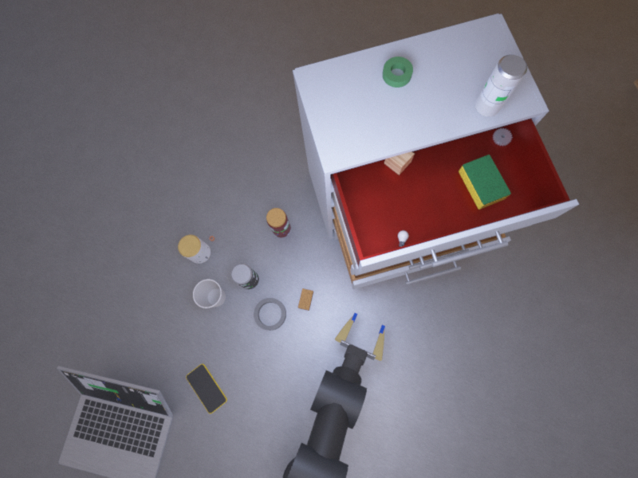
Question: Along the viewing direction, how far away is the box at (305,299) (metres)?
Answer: 1.30 metres.

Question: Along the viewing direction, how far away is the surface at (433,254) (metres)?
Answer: 0.85 metres.

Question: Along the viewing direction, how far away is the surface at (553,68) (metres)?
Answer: 1.51 metres.

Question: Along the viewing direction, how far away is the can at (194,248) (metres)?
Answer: 1.28 metres.

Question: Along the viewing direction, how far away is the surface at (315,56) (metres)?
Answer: 1.56 metres.

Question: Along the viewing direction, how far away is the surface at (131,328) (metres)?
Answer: 1.33 metres.

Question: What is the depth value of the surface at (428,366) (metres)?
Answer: 1.26 metres.

